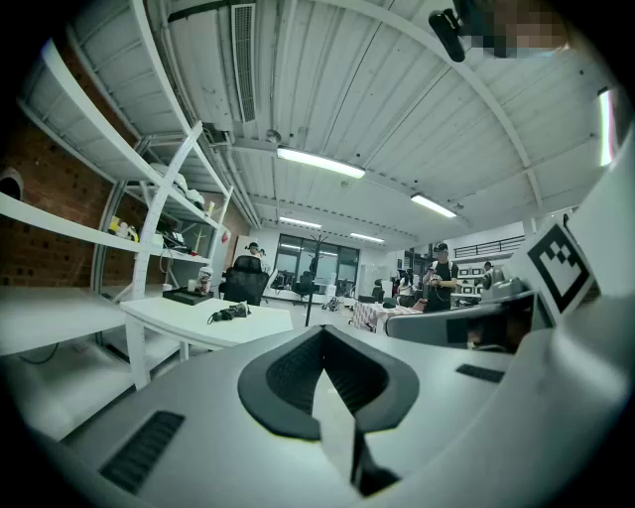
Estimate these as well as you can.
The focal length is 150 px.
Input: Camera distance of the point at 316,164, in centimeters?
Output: 185.2
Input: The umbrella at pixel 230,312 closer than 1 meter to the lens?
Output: Yes
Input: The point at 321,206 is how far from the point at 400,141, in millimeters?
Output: 2571
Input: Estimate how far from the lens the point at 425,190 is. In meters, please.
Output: 2.445
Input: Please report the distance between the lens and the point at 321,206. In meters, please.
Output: 3.959
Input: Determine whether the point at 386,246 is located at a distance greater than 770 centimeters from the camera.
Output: No
